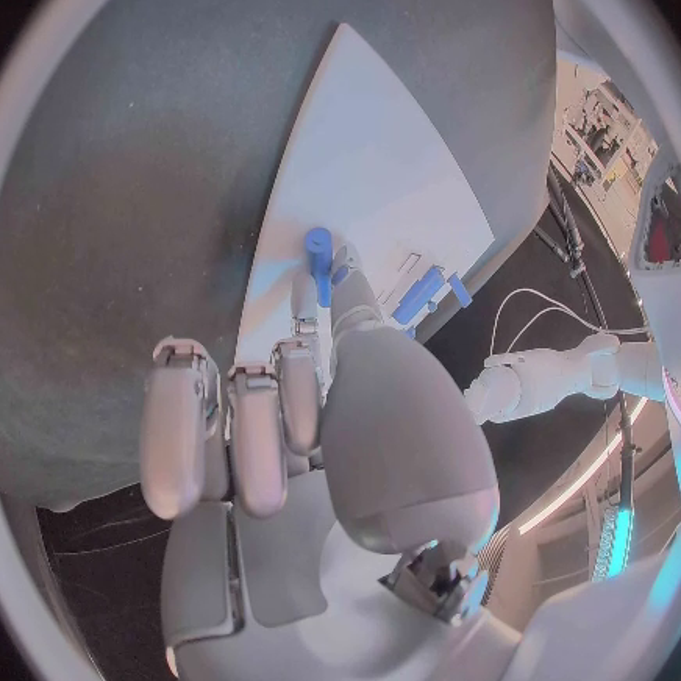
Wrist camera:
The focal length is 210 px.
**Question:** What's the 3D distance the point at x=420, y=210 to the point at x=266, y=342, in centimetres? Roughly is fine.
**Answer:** 14

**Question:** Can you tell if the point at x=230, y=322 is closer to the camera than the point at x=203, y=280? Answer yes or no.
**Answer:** no

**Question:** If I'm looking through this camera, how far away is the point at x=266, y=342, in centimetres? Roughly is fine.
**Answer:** 16

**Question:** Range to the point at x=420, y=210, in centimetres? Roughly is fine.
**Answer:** 14

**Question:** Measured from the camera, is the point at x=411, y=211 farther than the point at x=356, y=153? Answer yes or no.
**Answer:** yes

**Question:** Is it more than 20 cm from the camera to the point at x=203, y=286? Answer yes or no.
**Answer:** no

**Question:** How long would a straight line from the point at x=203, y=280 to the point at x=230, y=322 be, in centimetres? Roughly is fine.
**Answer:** 4

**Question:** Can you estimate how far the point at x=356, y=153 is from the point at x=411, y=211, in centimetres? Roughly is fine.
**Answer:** 7

